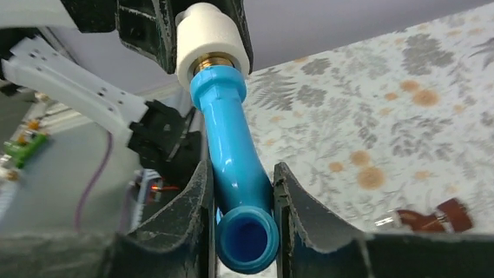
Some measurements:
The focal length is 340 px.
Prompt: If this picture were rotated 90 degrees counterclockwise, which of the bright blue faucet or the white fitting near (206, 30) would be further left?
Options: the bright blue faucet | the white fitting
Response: the white fitting

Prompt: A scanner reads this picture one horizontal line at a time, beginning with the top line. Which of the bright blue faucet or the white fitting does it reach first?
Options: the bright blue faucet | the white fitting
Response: the white fitting

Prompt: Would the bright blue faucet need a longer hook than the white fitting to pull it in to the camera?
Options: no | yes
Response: no

